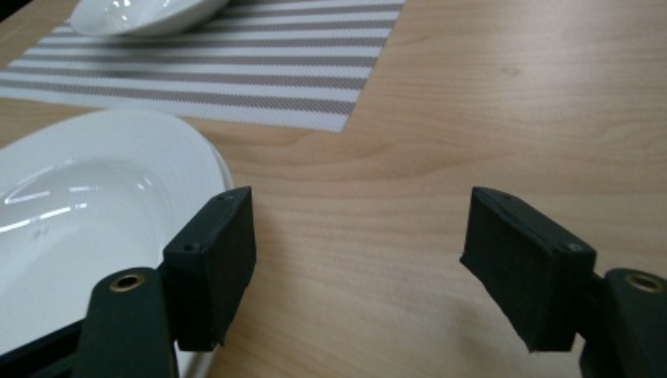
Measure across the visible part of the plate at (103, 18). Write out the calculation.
True size ≈ 14.0 cm
Edges: (71, 18), (210, 18)
Size in pixels = 210 − 71 = 139 px
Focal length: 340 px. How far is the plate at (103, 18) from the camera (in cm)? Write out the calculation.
Depth = focal length × true size / size in pixels = 340 × 14.0 / 139 = 34.2 cm
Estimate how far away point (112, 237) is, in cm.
18.6
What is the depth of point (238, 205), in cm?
8.7
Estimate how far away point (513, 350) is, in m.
0.119
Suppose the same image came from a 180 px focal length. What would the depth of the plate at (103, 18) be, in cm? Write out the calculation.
Depth = focal length × true size / size in pixels = 180 × 14.0 / 139 = 18.1 cm
